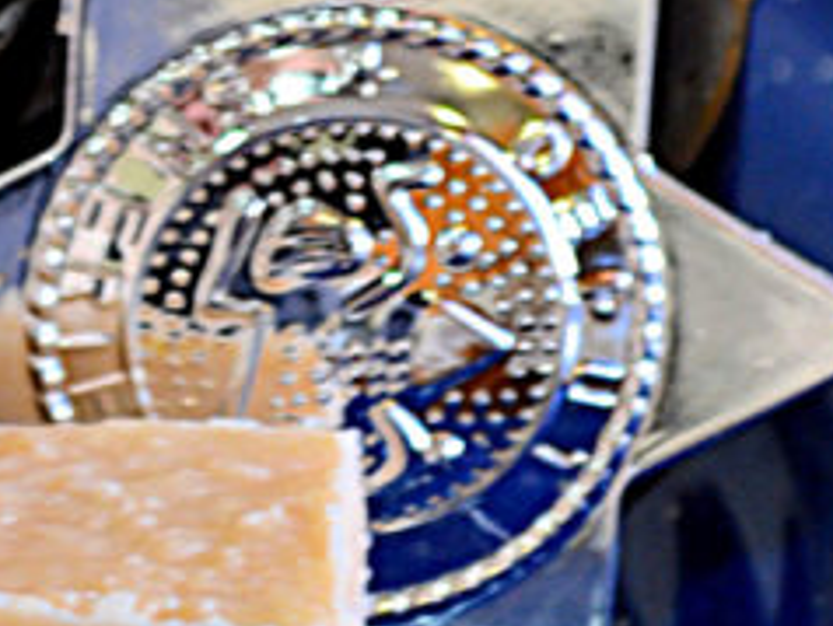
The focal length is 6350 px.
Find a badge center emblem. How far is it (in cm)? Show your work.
Position in the image: (369, 274)
Edges: (75, 159), (656, 396)
Size in pixels = sqrt((656 - 75)^2 + (396 - 159)^2) = 627 px
Real size ≈ 3.7 cm
Distance = focal length * real size / size in pixels = 6350 * 3.7 / 627 = 37.5 cm
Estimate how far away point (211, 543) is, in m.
0.343
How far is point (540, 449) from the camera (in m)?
0.375
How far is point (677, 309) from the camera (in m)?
0.378
